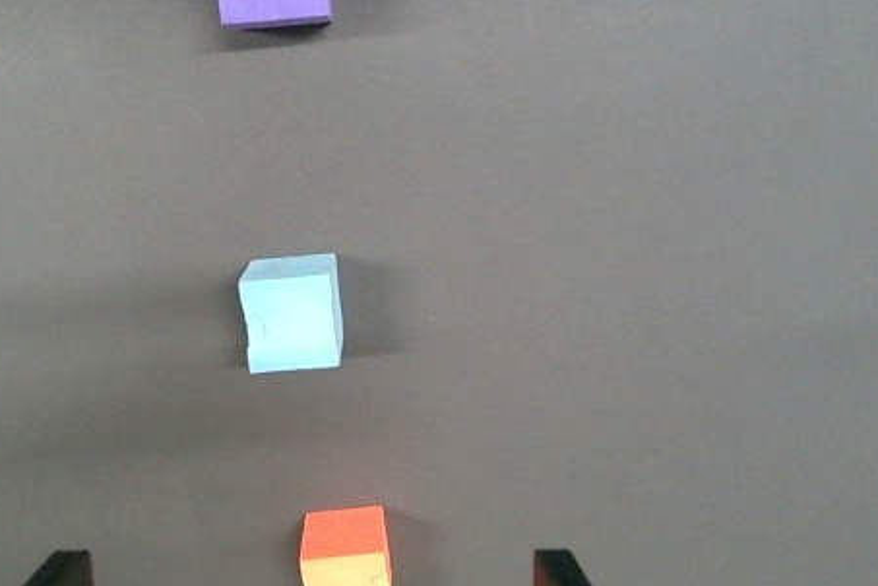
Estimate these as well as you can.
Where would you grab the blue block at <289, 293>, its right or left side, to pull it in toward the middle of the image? right
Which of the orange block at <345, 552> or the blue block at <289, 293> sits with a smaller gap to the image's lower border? the orange block
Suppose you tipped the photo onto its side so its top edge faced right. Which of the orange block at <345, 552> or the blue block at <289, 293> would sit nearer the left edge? the orange block
